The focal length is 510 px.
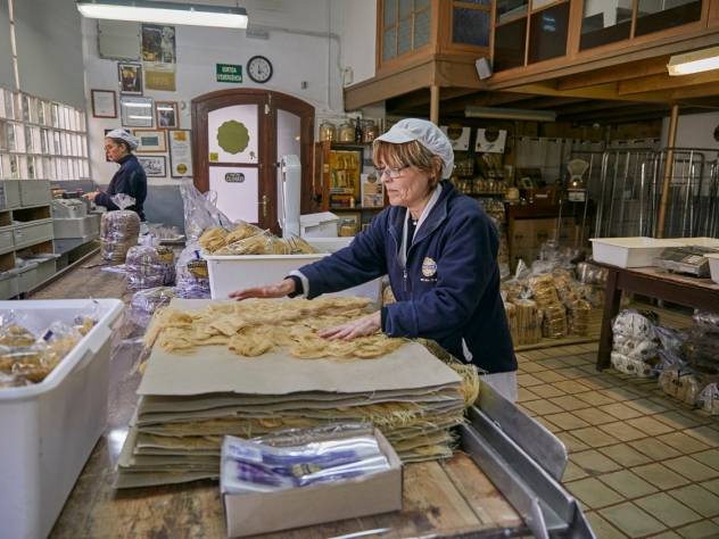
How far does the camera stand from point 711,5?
128 inches

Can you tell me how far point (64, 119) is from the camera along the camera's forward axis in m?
5.90

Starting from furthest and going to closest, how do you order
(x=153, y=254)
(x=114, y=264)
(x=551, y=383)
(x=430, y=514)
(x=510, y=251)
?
1. (x=510, y=251)
2. (x=551, y=383)
3. (x=114, y=264)
4. (x=153, y=254)
5. (x=430, y=514)

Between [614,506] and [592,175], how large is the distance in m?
7.47

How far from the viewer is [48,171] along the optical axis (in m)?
5.52

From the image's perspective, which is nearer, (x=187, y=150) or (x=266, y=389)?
(x=266, y=389)

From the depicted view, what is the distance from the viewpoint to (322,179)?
6883 millimetres

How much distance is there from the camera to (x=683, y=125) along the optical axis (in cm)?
713

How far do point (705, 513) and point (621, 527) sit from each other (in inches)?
18.6

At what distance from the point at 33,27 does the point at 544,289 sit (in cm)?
583

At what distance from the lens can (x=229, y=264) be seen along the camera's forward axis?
2012 mm

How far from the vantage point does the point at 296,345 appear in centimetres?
110

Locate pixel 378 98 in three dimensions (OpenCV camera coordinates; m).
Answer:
(0.23, -2.12, 6.35)

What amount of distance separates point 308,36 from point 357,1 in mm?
815

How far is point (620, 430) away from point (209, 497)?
305cm

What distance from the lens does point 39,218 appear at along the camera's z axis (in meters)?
5.03

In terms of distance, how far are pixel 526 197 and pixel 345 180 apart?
296 cm

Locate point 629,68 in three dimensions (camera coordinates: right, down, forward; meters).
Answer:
(2.27, -1.69, 4.37)

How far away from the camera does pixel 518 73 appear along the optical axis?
4.83 m

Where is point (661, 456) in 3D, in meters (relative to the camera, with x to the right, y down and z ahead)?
(1.67, 1.04, 2.88)

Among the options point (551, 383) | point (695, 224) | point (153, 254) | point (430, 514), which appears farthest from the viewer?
point (695, 224)

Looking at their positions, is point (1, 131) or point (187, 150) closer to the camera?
point (1, 131)

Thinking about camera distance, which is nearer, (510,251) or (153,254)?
(153,254)
